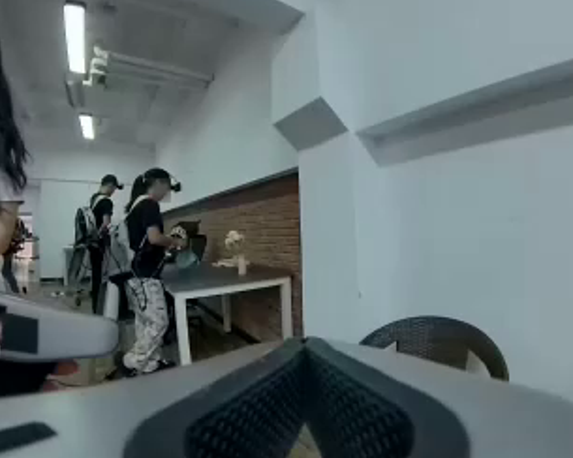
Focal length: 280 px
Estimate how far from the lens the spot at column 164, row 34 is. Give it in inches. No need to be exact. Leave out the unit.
101
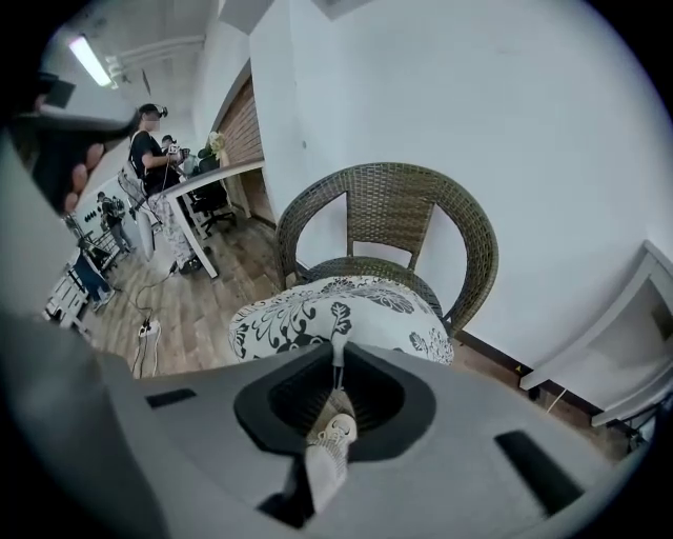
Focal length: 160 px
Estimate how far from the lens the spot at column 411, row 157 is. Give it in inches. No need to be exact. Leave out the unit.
16
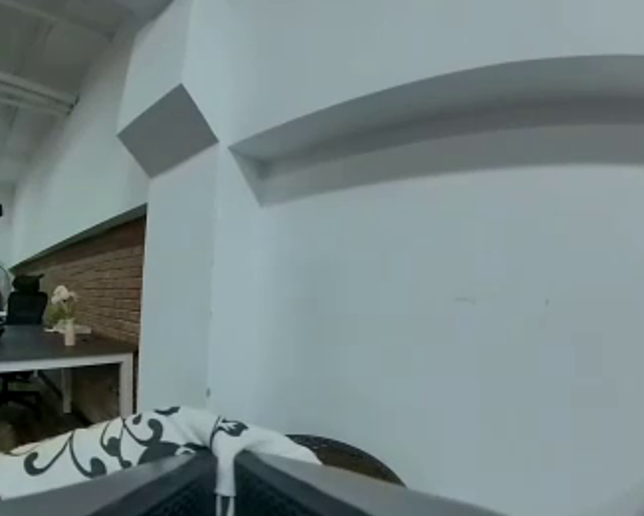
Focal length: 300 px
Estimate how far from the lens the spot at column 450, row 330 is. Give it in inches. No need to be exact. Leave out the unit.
26
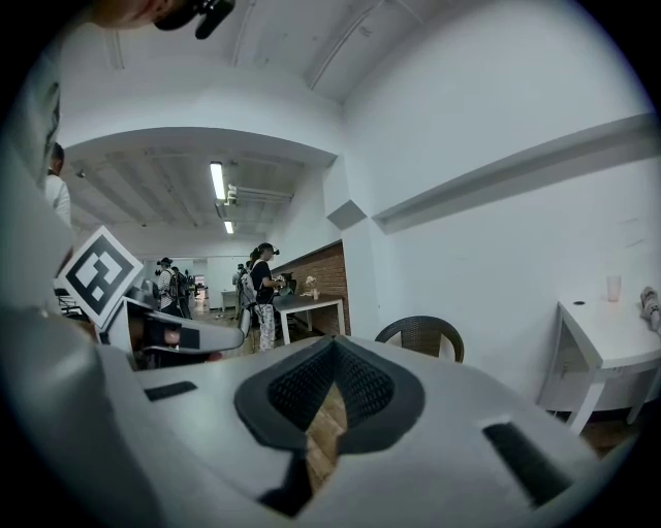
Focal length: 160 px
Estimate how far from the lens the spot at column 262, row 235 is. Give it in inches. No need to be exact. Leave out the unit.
245
